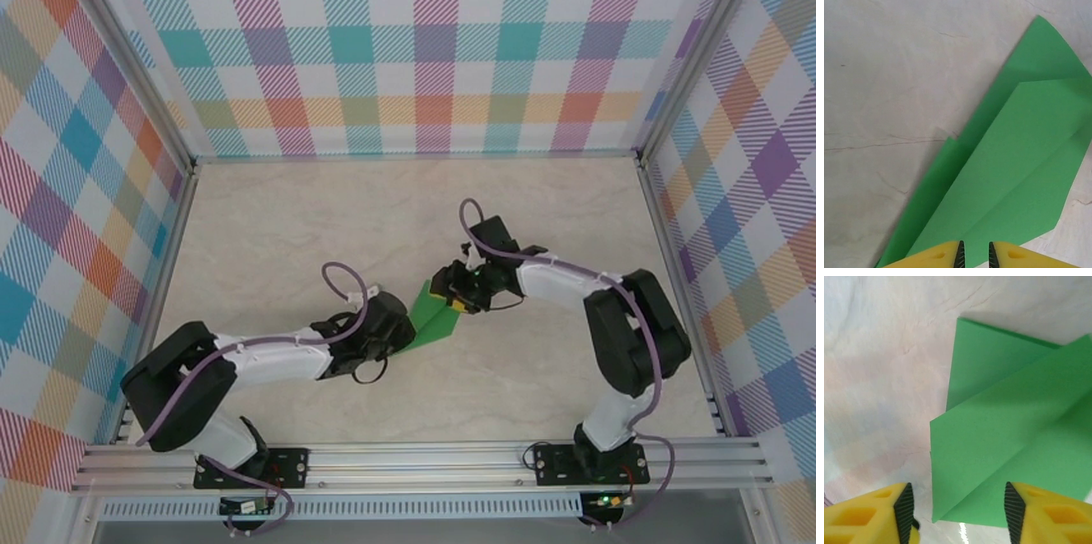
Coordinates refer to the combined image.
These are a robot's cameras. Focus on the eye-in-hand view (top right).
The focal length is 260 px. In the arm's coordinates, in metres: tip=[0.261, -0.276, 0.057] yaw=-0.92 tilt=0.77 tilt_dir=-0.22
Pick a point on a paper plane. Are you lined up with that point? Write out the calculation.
Paper plane: pixel (1030, 163)
Spot straight below the gripper: (931, 233)
Offset right in the picture: about 0.057 m
Offset up in the picture: about 0.032 m
Picture right, in the arm's axes = (cos(yaw), sin(yaw)) = (cos(-0.92), sin(-0.92)) = (0.606, -0.796)
Picture up, in the arm's axes = (-sin(yaw), cos(yaw)) = (0.796, 0.606)
Move = offset right * picture right + offset up * picture up = 0.057 * (0.606, -0.796) + 0.032 * (0.796, 0.606) = (0.060, -0.026) m
New position = tip + move = (0.261, -0.276) + (0.060, -0.026) = (0.321, -0.302) m
Distance to move = sqrt(0.060^2 + (-0.026)^2) = 0.065 m
Lined up (within 0.02 m)? 0.065 >= 0.02, so no
